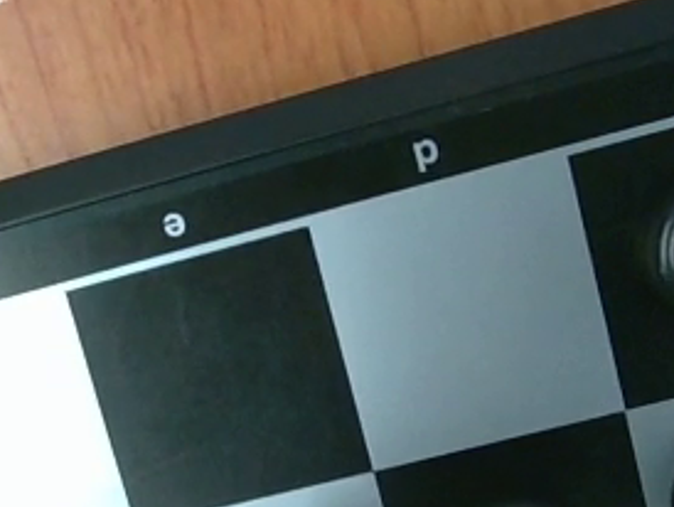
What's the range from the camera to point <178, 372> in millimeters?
About 119mm.

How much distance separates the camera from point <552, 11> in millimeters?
About 132mm.

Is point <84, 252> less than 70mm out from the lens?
No.

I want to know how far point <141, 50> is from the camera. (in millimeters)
About 134mm.

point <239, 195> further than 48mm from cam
Yes.

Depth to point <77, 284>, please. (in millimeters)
About 119mm.

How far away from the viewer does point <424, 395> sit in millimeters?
About 118mm.

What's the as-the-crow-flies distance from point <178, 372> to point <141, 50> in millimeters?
About 46mm.

